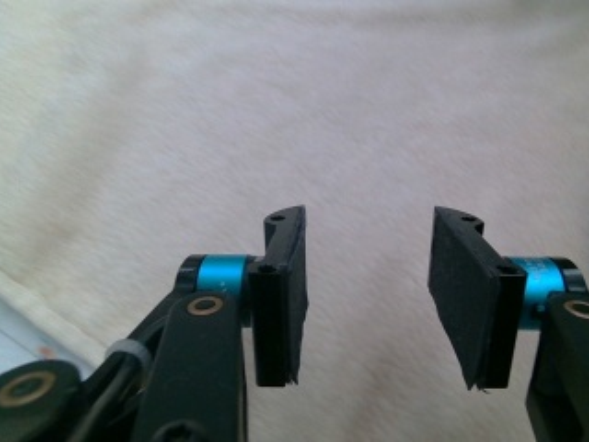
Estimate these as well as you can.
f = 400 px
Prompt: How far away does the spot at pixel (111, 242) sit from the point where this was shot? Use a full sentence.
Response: Seen from the camera, the spot at pixel (111, 242) lies at a depth of 16.0 cm.

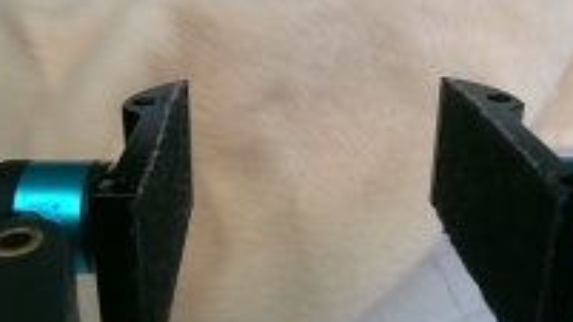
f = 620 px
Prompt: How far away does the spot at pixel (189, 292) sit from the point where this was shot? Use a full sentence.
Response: Seen from the camera, the spot at pixel (189, 292) lies at a depth of 18.0 cm.

